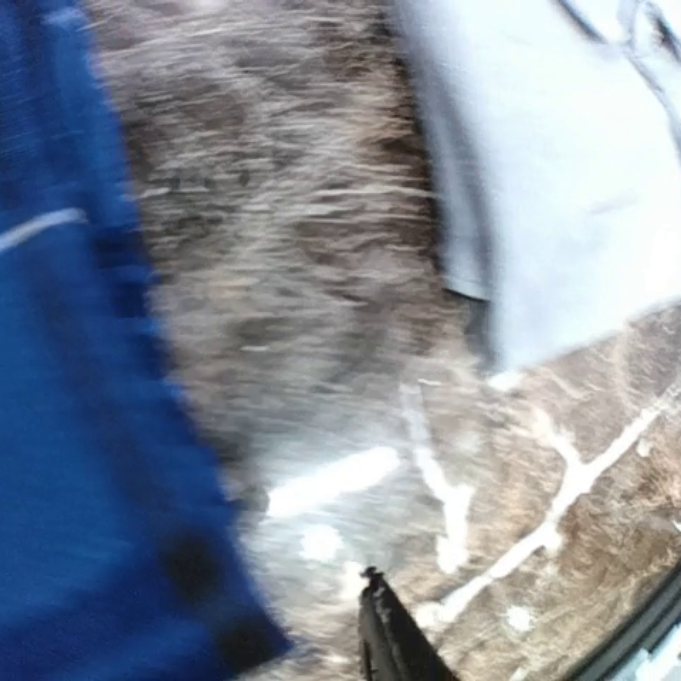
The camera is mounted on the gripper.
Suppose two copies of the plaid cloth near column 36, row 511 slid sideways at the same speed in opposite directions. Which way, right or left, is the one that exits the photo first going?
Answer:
left
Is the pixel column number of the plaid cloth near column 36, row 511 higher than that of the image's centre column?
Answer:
no
